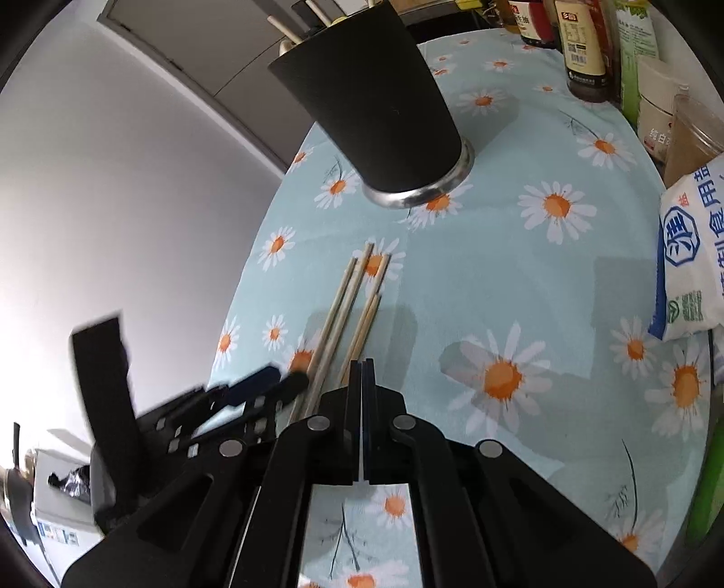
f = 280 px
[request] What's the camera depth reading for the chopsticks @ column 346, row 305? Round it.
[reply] 23 centimeters.
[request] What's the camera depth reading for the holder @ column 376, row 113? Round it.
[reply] 16 centimeters.
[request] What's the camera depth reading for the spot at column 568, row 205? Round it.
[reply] 15 centimeters.
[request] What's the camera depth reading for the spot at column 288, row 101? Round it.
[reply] 113 centimeters.
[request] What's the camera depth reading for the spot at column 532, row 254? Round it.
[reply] 16 centimeters.
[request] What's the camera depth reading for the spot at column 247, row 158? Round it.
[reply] 146 centimeters.
